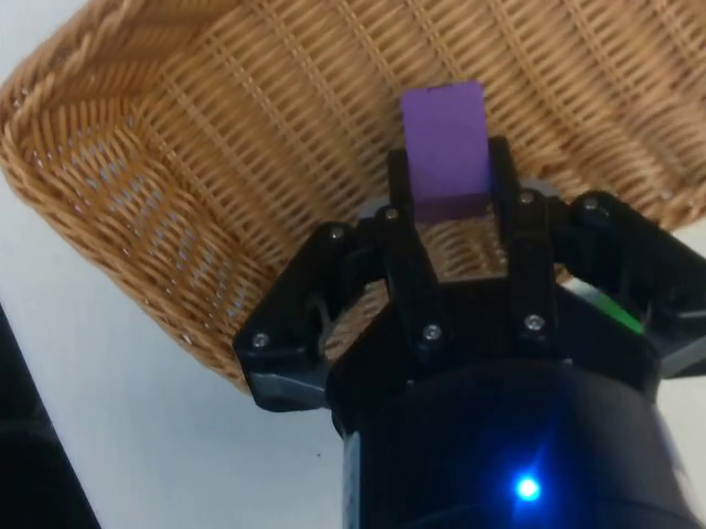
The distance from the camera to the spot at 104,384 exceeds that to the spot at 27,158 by fourteen centimetres.
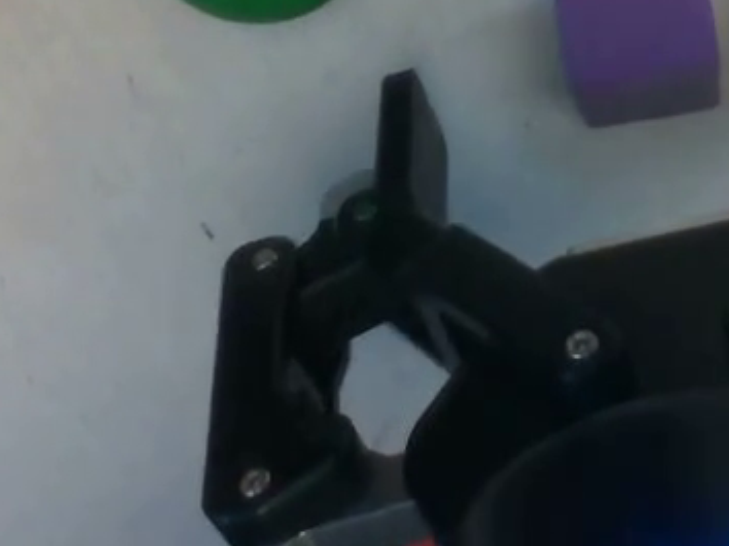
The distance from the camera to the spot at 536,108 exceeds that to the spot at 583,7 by four centimetres.
